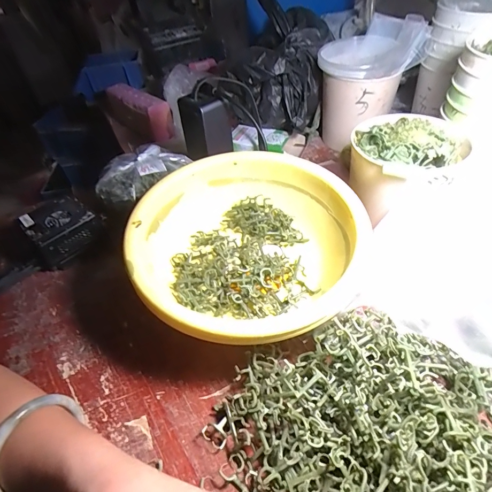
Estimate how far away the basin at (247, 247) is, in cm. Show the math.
Edge pixels: (122, 241), (371, 241)
Physical span ≈ 26.3 cm
Span in the image = 371 - 122 = 249 px
Focal length ≈ 340 px
Distance from the camera = focal length × physical span / span in the image = 340 × 26.3 / 249 = 35.9 cm
